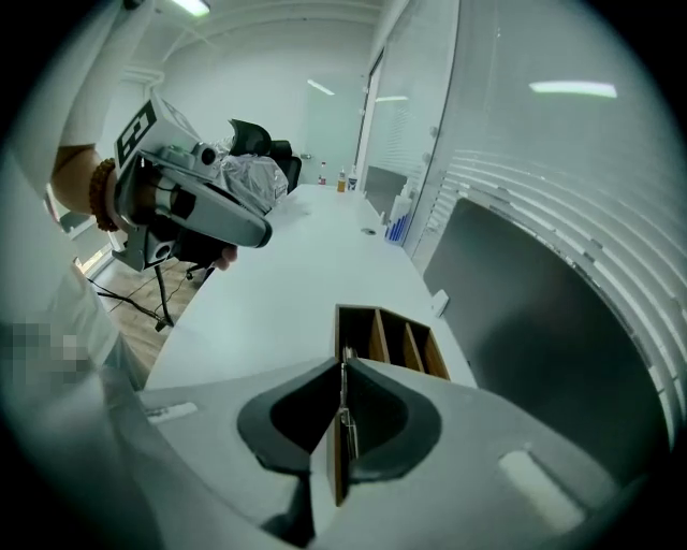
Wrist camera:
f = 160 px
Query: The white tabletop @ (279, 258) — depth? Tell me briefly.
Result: Around 0.435 m.
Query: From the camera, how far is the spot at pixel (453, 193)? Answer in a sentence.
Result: The depth is 0.344 m.
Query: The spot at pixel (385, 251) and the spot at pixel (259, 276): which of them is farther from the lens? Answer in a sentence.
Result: The spot at pixel (385, 251) is the more distant one.
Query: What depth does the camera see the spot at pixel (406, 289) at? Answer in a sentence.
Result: It's about 0.414 m away.
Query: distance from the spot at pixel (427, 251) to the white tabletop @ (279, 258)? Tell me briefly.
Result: 0.428 m or so.
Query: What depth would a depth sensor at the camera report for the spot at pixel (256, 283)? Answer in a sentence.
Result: I'd say 0.347 m.
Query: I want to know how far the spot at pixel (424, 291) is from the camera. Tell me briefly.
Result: Roughly 0.417 m.
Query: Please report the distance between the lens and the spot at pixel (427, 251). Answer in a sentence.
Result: It's 0.447 m away.
